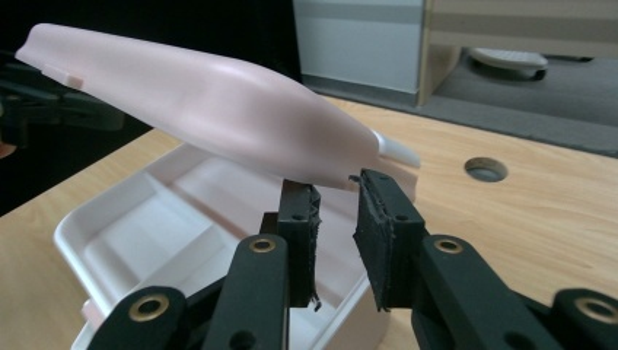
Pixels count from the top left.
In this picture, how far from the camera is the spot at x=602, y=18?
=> Approximately 1069 mm
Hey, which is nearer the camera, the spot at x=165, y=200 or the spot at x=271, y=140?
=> The spot at x=271, y=140
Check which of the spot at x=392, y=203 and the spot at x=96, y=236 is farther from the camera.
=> The spot at x=96, y=236
